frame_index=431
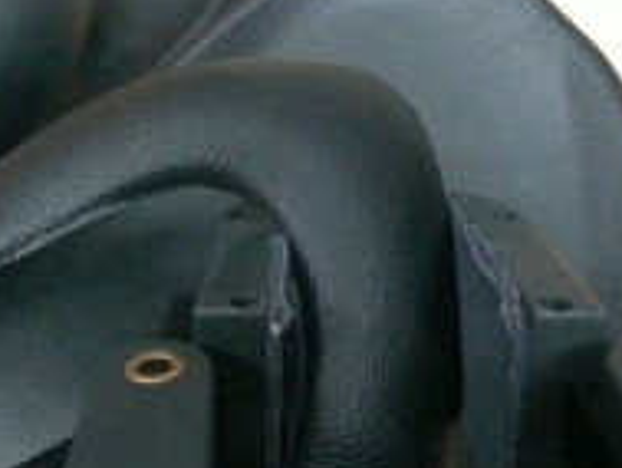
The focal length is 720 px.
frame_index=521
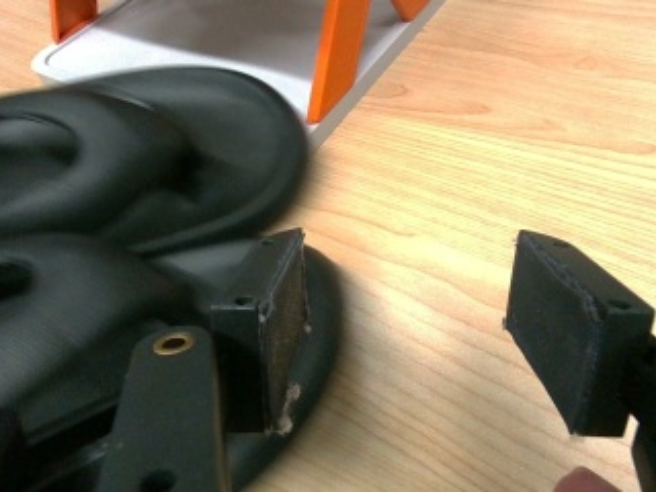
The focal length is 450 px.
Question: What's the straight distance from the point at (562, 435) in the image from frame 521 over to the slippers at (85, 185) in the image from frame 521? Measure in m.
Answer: 0.211 m.

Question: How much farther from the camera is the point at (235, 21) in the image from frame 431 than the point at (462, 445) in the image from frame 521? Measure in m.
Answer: 0.034 m.

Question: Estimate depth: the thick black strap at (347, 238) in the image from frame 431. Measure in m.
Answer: 0.097 m.

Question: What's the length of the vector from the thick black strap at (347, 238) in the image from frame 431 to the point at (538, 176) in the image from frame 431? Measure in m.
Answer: 0.082 m.

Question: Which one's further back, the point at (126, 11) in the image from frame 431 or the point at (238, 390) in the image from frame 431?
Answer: The point at (126, 11) in the image from frame 431.

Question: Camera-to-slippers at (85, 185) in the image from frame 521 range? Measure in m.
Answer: 0.199 m.

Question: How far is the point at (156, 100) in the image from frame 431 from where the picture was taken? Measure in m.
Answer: 0.110 m.

